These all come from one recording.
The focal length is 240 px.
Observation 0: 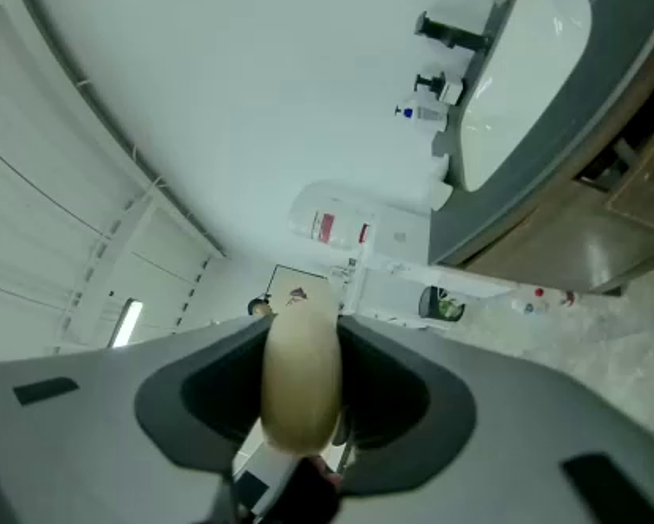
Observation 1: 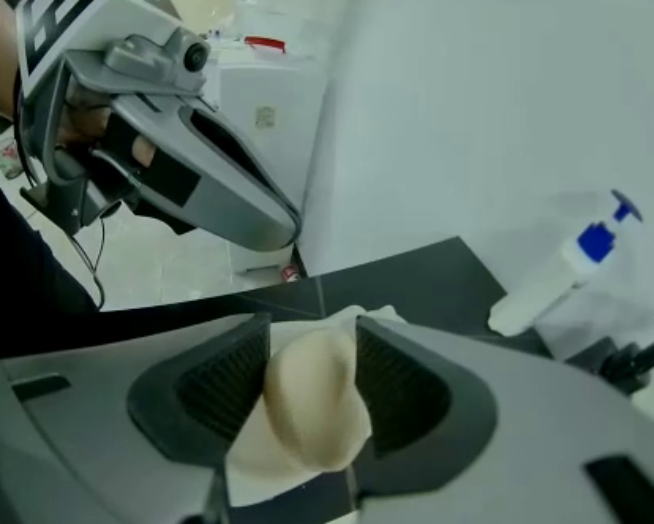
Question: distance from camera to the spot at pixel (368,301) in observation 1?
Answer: Maybe 22.9 cm.

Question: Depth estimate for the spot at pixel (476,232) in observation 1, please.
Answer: The camera is 29.8 cm from the spot at pixel (476,232) in observation 1.

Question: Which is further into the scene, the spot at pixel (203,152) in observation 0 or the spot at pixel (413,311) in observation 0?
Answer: The spot at pixel (413,311) in observation 0, it's more distant.

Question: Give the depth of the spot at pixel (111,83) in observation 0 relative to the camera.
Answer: 80.1 cm, roughly.

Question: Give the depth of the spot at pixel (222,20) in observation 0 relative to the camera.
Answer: Approximately 47.3 cm.

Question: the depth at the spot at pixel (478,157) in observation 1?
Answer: Maybe 26.4 cm.

